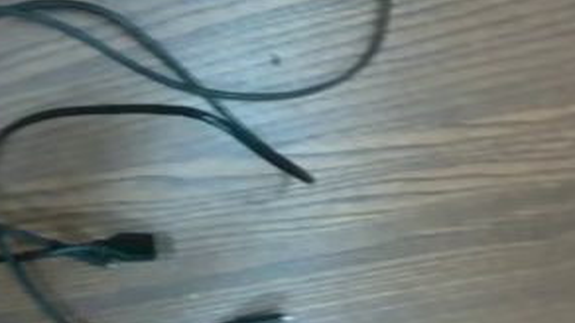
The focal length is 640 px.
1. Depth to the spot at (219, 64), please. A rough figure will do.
400 mm
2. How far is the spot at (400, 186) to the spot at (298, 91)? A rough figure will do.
93 mm
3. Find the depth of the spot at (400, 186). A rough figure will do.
426 mm
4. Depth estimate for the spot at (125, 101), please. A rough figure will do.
389 mm
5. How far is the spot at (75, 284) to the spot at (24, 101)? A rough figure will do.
111 mm
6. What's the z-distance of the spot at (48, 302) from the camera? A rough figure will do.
381 mm
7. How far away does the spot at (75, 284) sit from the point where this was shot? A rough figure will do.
384 mm
